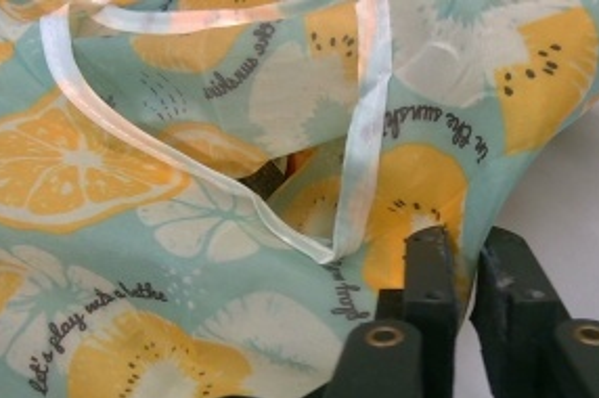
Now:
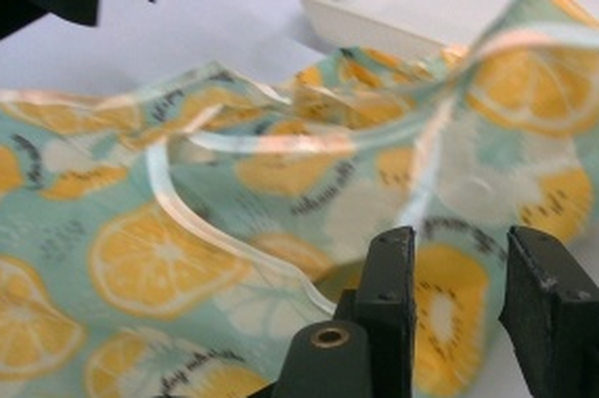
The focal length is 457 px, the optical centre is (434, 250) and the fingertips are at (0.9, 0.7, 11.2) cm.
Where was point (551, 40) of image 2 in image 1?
out of view
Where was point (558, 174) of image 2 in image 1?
[547, 15]
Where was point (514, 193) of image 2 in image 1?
[489, 52]
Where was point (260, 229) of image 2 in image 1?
[172, 117]
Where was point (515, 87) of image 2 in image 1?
out of view
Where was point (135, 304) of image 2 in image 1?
[18, 212]
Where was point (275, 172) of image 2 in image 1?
[177, 41]
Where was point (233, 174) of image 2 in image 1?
[130, 48]
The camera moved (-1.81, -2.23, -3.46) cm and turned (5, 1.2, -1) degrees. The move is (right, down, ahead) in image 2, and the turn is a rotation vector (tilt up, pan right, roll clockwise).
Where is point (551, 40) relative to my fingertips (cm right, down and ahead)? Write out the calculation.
In image 1: out of view, so can't triangulate
Estimated depth: about 14.0 cm
Right of the camera = (x - centre x) * depth / focal length = (551 - 434) * 14.0 / 457 = 3.6 cm
Down from the camera = (y - centre y) * depth / focal length = (40 - 250) * 14.0 / 457 = -6.4 cm
From the fingertips = (right, down, depth) - fingertips = (3.6, -6.4, 14.0) - (0.9, 0.7, 11.2) = (2.7, -7.1, 2.8) cm
Between the fingers? no
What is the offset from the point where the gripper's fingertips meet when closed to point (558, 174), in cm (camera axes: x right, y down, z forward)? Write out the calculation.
In image 1: (547, 15)
Lens distortion: small
Corrected for the turn = (547, 15) rotated by (-5, -1.2, 1) degrees = (536, 66)
Disparity in y = 66 - 174 = -108 px
Pixels from centre = 66 - 250 = -184 px
Depth = (focal length * move down - pixels from centre * move ahead) / disparity = (457 * (-2.23) - (-184) * (-3.46)) / (-108) = (-1019.11 - 636.64) / (-108) = -1655.75 / (-108) = 15.3 cm
Right of the camera = (x - centre x) * depth / focal length = (558 - 434) * 15.3 / 457 = 4.2 cm
Down from the camera = (y - centre y) * depth / focal length = (174 - 250) * 15.3 / 457 = -2.5 cm
From the fingertips = (right, down, depth) - fingertips = (4.2, -2.5, 15.3) - (0.9, 0.7, 11.2) = (3.3, -3.2, 4.1) cm
Between the fingers? no
